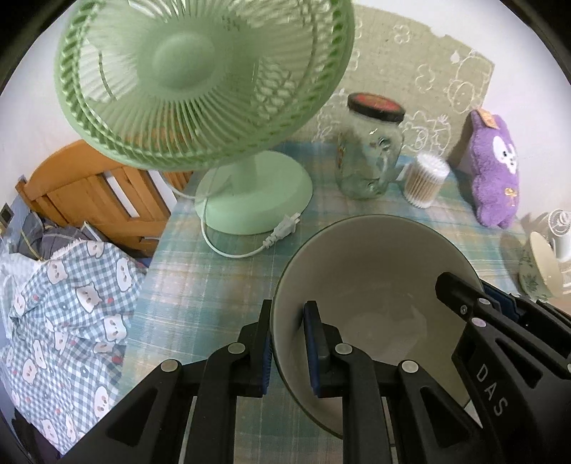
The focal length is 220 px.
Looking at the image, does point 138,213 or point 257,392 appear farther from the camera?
point 138,213

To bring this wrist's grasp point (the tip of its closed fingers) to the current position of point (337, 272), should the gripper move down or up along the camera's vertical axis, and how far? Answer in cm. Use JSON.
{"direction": "up", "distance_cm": 2.0}

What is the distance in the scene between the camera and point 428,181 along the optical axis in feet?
0.833

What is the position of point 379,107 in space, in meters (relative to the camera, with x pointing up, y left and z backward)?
(0.157, -0.101, -0.191)

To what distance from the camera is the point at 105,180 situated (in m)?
0.411

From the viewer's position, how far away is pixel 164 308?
21.4 cm

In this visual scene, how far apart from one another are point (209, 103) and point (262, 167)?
21.0 centimetres

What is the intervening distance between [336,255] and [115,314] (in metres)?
0.579

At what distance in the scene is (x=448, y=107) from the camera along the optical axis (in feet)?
0.823

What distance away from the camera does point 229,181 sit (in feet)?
0.941

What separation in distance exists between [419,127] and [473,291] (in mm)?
348

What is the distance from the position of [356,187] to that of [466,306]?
21.9 cm

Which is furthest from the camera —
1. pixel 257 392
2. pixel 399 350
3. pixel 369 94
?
pixel 369 94

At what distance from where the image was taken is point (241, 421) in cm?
15.2

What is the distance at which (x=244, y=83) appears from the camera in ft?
0.318

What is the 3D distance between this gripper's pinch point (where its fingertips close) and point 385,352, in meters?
0.083

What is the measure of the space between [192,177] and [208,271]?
0.196 metres

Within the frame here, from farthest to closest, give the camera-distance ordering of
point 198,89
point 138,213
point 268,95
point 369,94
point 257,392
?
1. point 138,213
2. point 369,94
3. point 268,95
4. point 198,89
5. point 257,392

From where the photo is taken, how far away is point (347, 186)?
0.286 m

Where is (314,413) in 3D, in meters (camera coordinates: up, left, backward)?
(-0.067, -0.011, -0.070)

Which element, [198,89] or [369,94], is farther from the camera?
[369,94]

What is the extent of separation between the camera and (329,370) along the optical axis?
7.1cm

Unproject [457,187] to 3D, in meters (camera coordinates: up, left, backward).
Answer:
(0.122, -0.336, -0.326)

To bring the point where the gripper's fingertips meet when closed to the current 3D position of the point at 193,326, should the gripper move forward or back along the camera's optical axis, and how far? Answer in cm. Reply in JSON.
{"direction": "forward", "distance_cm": 7.4}

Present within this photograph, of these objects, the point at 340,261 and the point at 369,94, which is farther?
the point at 369,94

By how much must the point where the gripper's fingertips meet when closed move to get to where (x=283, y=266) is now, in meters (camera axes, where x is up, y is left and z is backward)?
(0.015, 0.005, -0.113)

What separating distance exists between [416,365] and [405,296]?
8.6 centimetres
